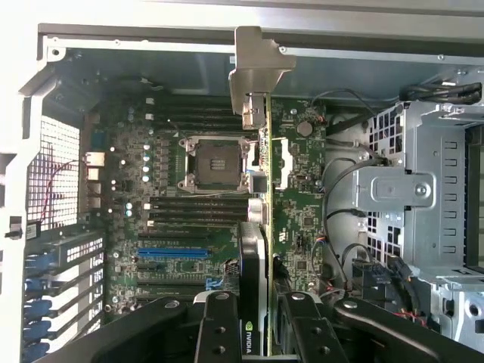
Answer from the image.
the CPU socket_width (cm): 7.9
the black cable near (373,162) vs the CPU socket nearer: black cable
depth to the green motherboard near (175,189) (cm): 39.0
